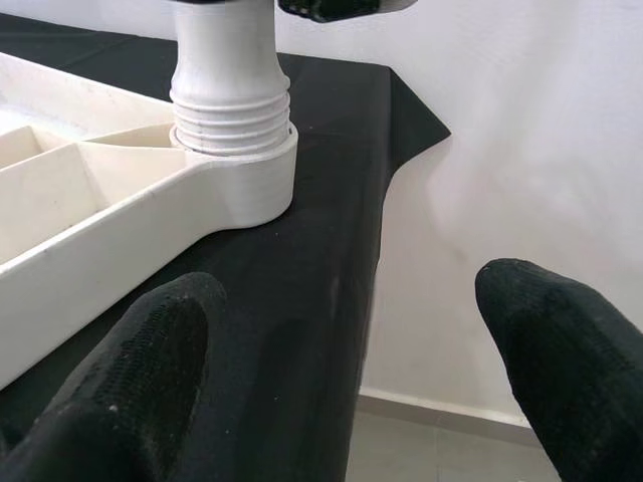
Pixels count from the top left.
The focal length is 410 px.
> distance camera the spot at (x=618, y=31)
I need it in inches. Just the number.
16.4
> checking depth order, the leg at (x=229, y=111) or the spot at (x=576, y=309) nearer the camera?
spot at (x=576, y=309)
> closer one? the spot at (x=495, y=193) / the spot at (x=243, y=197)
spot at (x=243, y=197)
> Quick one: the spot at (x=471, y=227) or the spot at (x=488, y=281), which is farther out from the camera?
spot at (x=471, y=227)
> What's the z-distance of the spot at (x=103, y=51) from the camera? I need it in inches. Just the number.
20.3
